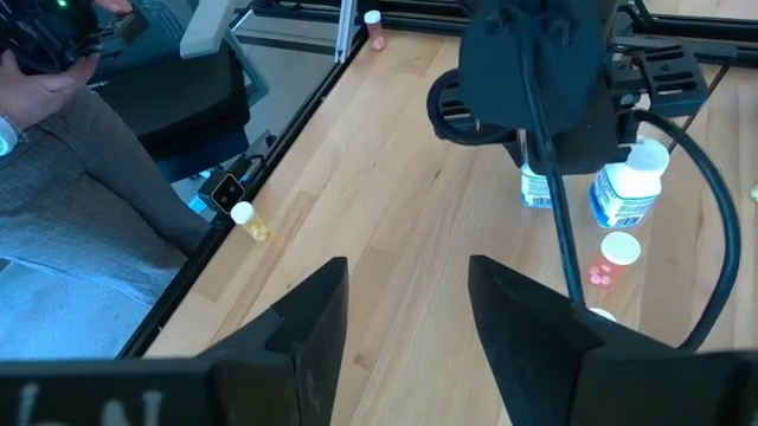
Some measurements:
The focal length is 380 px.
finger-to-small pink bottle at [620, 253] gap ... 26.4cm
the white blue-labelled bottle at [624, 191] separation from fingertips ... 30.1cm
